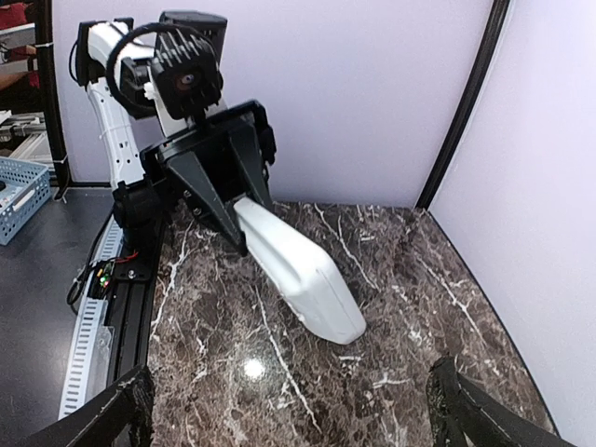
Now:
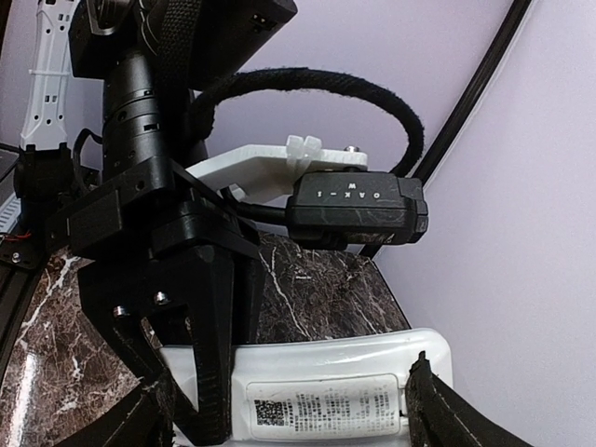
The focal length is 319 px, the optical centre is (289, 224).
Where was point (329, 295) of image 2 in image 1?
[391, 250]
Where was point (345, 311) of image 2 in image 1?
[406, 262]
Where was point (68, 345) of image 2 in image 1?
[191, 330]
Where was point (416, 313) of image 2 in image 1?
[471, 254]
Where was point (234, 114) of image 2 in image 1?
[280, 112]
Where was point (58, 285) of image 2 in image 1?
[171, 287]
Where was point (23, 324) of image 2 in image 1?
[152, 323]
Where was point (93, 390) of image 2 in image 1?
[217, 359]
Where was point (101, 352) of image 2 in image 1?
[218, 330]
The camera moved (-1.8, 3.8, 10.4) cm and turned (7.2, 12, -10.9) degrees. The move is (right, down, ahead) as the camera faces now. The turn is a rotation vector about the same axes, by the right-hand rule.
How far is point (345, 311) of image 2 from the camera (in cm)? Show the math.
Match in image 1: (406, 262)
Lens distortion: too large to triangulate
Depth ≈ 60.4 cm
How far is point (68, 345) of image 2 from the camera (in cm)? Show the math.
Match in image 1: (191, 330)
Lens distortion: too large to triangulate
Depth ≈ 29.8 cm
